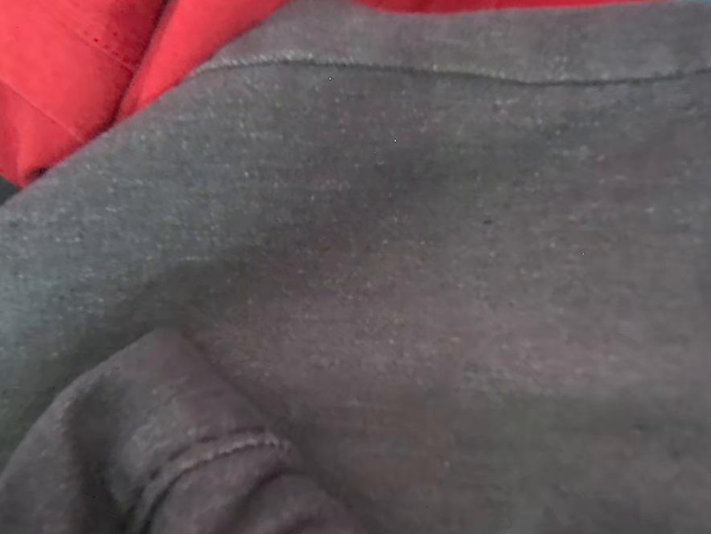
Depth reading at the surface at (162, 314)?
A: 110 mm
B: 215 mm
A
Tell me the distance from the viewpoint to the surface at (447, 188).
A: 31 mm
B: 105 mm
C: 57 mm
B
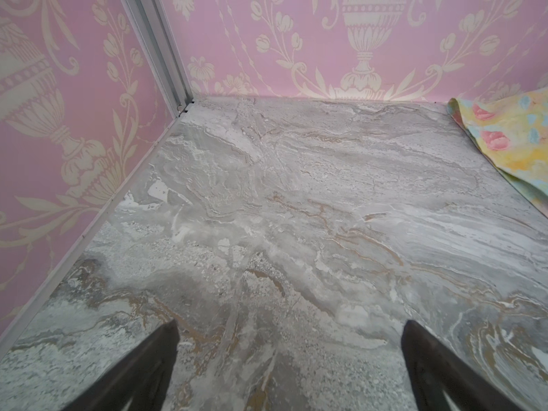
Depth reading at the surface at (376, 108)?
A: 546 mm
B: 336 mm
B
Tell me the distance from the viewpoint to the surface at (408, 342).
A: 44 mm
B: 22 mm
C: 88 mm
C
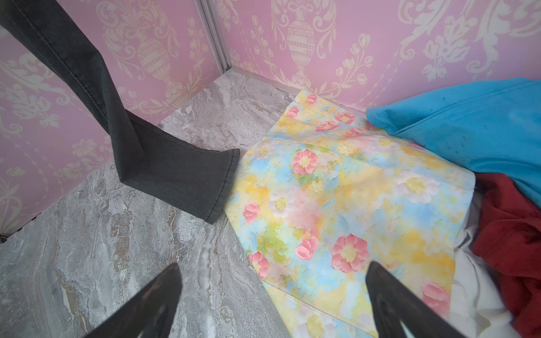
Depth reading at the surface at (218, 45)?
A: 642 mm
B: 318 mm
C: 224 mm
D: 452 mm
A
Tell me the distance from the viewpoint to the surface at (327, 230).
A: 131 mm
B: 288 mm
C: 630 mm
B
